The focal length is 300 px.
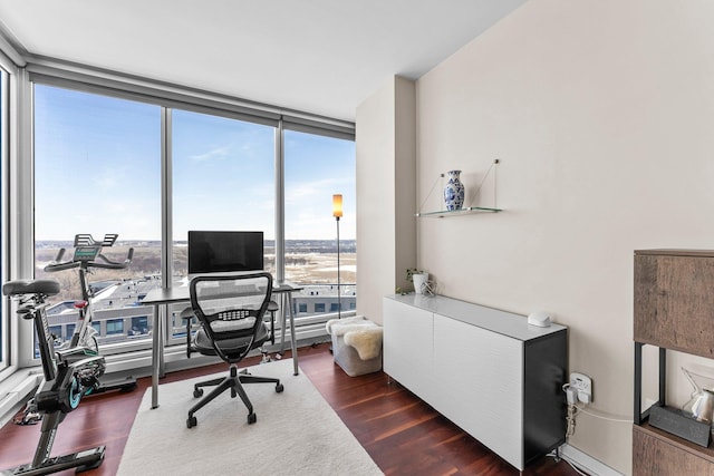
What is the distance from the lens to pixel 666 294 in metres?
1.13

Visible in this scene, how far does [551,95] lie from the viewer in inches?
68.1

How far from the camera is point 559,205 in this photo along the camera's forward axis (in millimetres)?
1694

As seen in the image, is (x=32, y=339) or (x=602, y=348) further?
(x=32, y=339)

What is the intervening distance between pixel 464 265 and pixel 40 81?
371 centimetres

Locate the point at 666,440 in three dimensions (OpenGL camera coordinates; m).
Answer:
(1.17, -0.77, -1.13)

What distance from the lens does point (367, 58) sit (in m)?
2.43

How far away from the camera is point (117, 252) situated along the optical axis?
8.94 feet

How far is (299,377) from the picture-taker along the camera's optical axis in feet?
8.70

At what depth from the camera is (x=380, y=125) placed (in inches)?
113

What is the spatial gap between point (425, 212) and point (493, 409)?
158 cm

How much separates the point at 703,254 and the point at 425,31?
1.99 meters

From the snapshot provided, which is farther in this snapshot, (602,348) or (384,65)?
(384,65)

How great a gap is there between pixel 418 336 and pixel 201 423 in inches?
62.5

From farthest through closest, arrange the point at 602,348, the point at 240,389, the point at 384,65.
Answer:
the point at 384,65, the point at 240,389, the point at 602,348

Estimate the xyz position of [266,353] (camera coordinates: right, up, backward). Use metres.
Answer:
(-0.93, -1.19, -3.07)

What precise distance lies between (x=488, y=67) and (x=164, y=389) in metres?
3.50

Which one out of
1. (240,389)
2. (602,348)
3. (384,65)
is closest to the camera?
(602,348)

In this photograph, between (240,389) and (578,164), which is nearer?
(578,164)

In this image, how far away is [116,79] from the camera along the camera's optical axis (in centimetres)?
263

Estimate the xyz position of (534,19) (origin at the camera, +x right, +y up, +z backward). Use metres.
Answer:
(1.07, 1.32, -1.81)

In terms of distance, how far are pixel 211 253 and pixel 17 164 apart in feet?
5.12

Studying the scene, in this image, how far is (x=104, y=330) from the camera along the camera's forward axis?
2.73m
